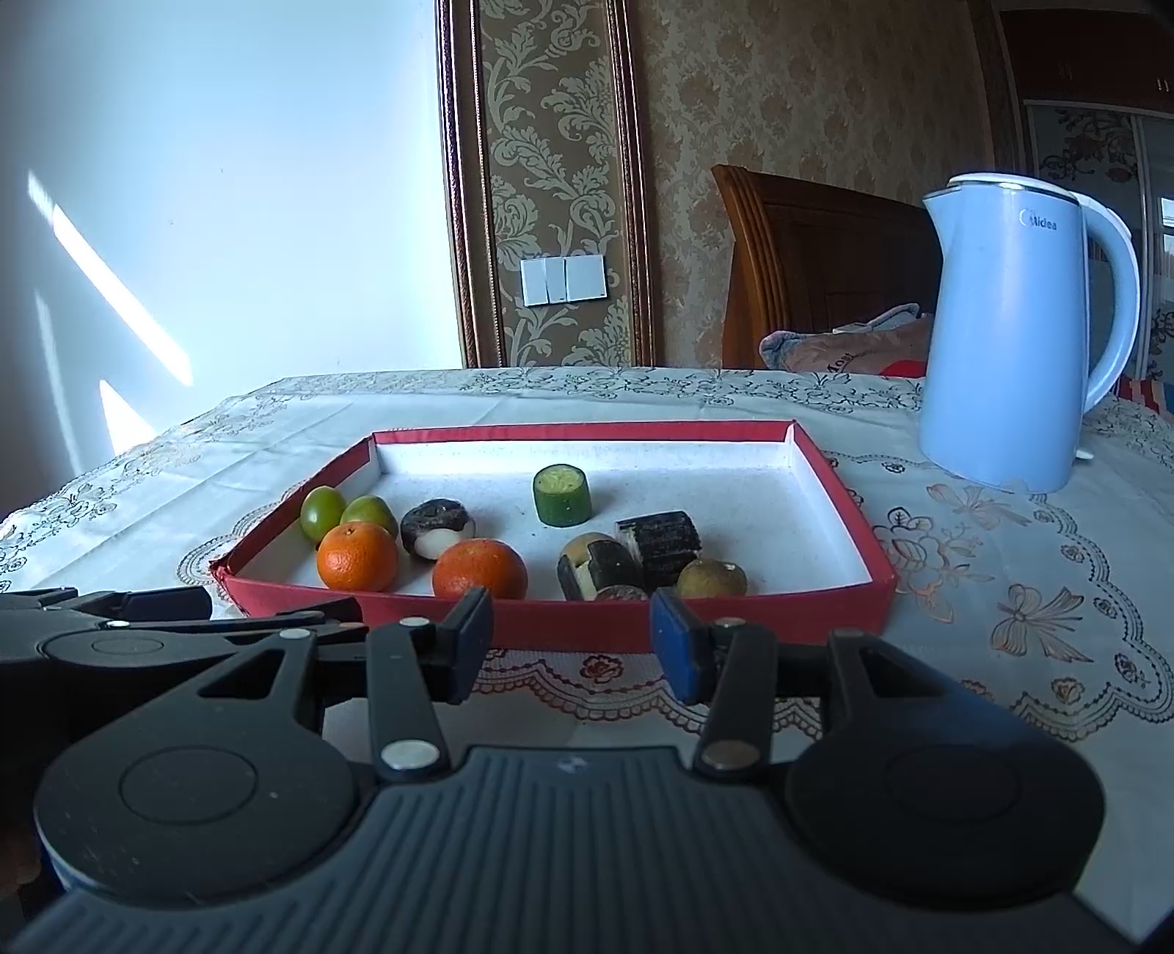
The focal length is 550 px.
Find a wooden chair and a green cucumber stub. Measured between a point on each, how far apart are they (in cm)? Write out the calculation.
Wooden chair: at (815, 272), depth ≈ 121.8 cm
Green cucumber stub: at (562, 496), depth ≈ 30.8 cm
Difference in the image plane ≈ 79.6 cm
Depth difference = 121.8 − 30.8 = 91.0 cm
Straight-line distance = √(difference in the image plane² + depth difference²) = √(79.6² + 91.0²) = 120.9 cm
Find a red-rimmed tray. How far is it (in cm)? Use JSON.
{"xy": [558, 624], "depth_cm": 21.0}
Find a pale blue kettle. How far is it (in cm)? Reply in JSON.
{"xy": [1017, 331], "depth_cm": 28.4}
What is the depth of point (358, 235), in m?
0.89
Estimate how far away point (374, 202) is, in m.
0.87
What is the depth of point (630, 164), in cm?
100.9
